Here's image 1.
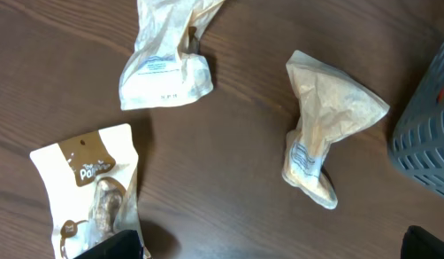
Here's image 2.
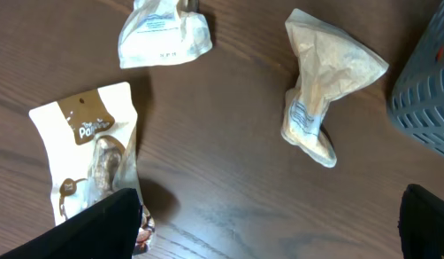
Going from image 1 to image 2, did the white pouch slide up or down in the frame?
up
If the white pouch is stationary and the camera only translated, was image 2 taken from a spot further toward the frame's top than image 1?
no
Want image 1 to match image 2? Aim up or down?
down
